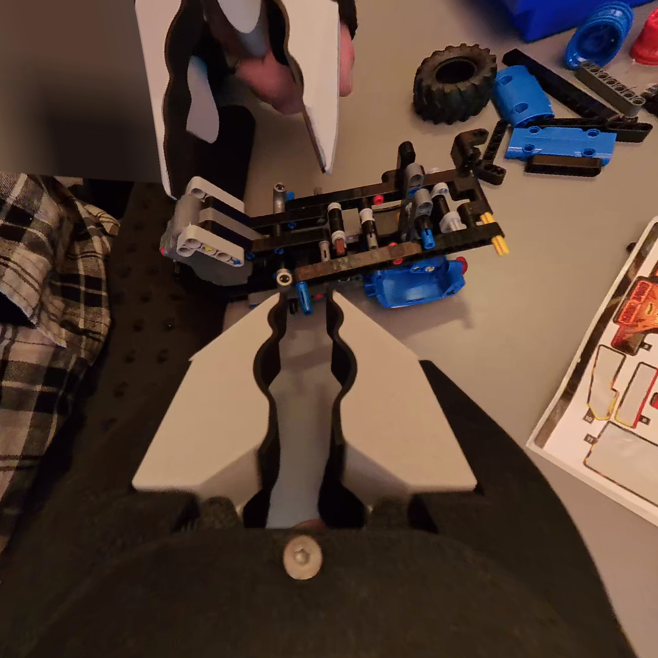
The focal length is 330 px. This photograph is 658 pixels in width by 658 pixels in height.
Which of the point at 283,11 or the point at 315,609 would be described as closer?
the point at 315,609

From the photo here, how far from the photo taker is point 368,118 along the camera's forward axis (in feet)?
0.907

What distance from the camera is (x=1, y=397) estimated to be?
134mm

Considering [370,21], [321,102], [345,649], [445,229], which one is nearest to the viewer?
[345,649]

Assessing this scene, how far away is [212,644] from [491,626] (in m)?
0.036

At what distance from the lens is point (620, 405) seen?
16.4cm

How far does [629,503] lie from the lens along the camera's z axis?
5.88 inches

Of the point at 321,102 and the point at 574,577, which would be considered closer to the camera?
the point at 574,577

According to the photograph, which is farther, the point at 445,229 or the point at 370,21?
the point at 370,21

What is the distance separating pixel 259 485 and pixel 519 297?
17.9 cm

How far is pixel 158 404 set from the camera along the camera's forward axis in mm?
77

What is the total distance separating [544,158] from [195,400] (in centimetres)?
25.1

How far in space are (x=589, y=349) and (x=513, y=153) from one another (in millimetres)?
136

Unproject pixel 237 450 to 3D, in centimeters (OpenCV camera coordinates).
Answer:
(-1.9, 2.5, 6.8)

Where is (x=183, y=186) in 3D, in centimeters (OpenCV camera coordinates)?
(-7.3, -7.1, 16.0)

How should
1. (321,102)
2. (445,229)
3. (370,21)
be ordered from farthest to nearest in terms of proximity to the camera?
(370,21) > (445,229) > (321,102)

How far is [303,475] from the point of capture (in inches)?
6.96

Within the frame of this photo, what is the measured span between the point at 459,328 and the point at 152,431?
16.7cm

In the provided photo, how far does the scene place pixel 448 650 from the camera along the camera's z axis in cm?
4.2

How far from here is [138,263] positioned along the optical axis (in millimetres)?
232

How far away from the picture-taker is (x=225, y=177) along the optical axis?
0.262 metres

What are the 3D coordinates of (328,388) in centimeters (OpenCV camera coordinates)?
(-0.2, 3.5, 19.3)

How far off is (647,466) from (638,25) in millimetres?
310
